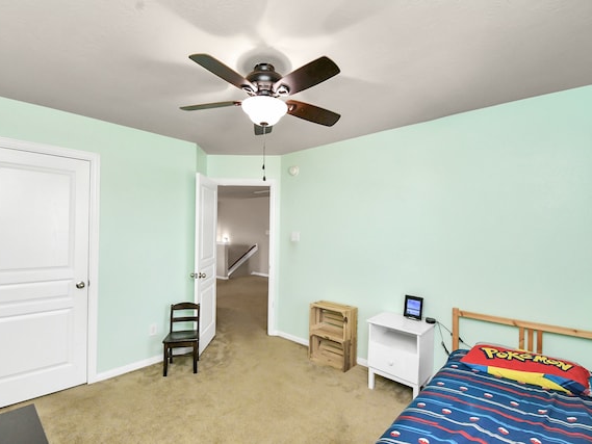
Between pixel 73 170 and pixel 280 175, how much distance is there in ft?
7.47

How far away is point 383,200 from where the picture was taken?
3081mm

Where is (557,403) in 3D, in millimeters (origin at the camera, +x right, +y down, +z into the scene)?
(1419, 992, 1680)

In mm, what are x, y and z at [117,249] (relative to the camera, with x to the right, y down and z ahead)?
(-1745, 264, 2820)

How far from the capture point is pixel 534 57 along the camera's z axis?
1.72 metres

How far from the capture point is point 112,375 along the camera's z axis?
2774 mm

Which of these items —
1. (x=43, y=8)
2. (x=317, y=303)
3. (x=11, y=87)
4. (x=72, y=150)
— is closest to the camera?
(x=43, y=8)

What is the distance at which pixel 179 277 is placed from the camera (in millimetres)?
3312

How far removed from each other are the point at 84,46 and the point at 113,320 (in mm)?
2366

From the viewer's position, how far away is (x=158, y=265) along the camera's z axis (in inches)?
123

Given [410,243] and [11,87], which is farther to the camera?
[410,243]

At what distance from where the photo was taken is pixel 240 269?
8603 mm

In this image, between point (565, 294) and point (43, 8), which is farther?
point (565, 294)

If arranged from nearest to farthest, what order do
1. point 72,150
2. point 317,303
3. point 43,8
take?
point 43,8 → point 72,150 → point 317,303

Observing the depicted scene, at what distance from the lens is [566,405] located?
5.47ft

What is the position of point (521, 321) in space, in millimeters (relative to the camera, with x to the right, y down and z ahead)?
(1687, 749, 2301)

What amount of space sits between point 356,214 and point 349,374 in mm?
1633

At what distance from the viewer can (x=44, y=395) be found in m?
2.42

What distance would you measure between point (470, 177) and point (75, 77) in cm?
304

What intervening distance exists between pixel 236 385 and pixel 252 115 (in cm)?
239

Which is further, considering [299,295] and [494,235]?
[299,295]

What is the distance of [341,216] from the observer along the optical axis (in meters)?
3.40

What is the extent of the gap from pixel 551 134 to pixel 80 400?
4175 mm
